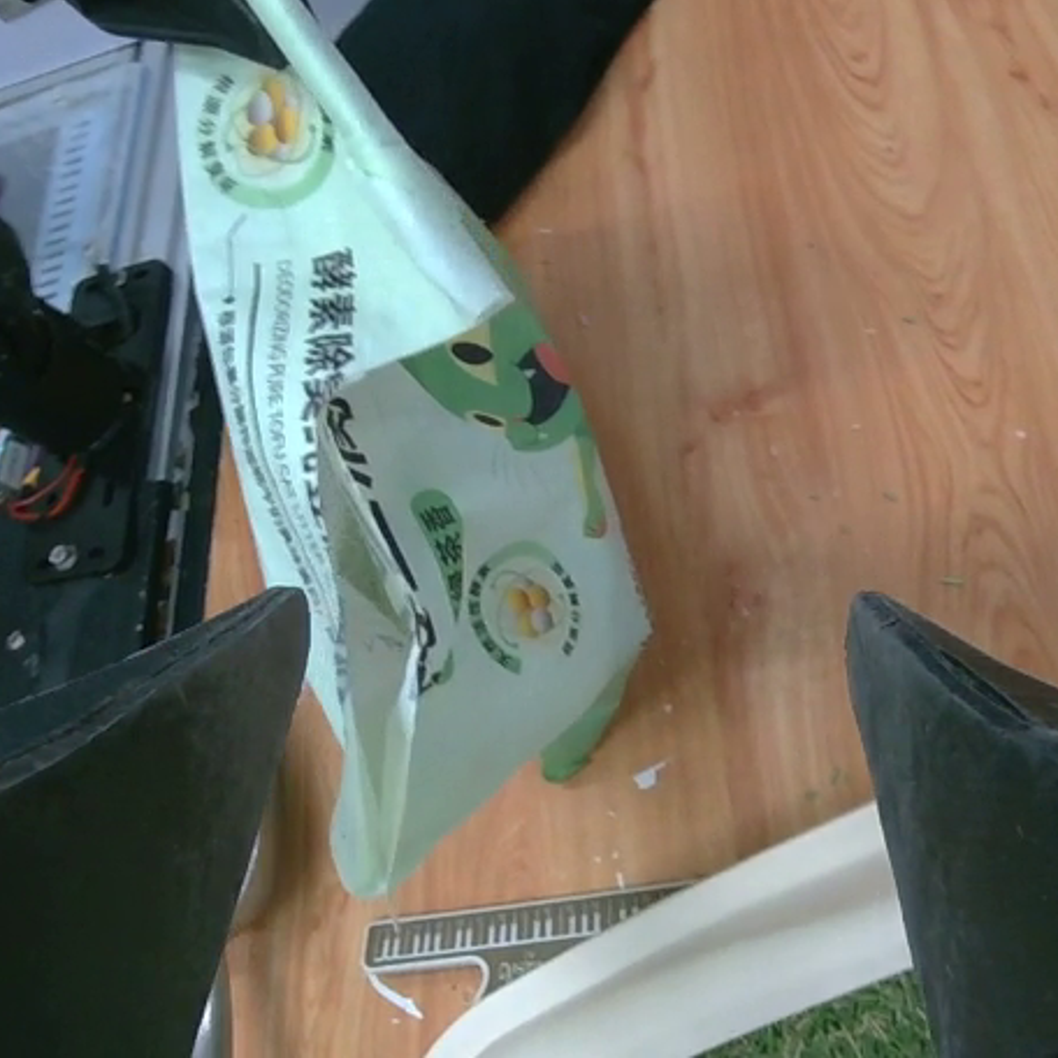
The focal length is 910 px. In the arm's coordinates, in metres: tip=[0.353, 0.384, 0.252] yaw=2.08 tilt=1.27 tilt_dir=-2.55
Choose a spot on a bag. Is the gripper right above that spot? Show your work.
Bag: at (425, 488)
Going straight down, the gripper lands at: (746, 764)
Offset right in the image ≈ -0.058 m
Offset up in the image ≈ 0.053 m
Image right, in the arm's axes = (cos(yaw), sin(yaw)) = (cos(2.08), sin(2.08)) = (-0.487, 0.873)
Image up, in the arm's axes = (-sin(yaw), cos(yaw)) = (-0.873, -0.487)
Move = offset right * image right + offset up * image up = -0.058 * (-0.487, 0.873) + 0.053 * (-0.873, -0.487) = (-0.018, -0.076) m
Goal = tip + move = (0.353, 0.384) + (-0.018, -0.076) = (0.335, 0.308) m
Length of the move = sqrt((-0.018)^2 + (-0.076)^2) = 0.078 m
Lined up (within 0.02 m)? 0.078 >= 0.02, so no
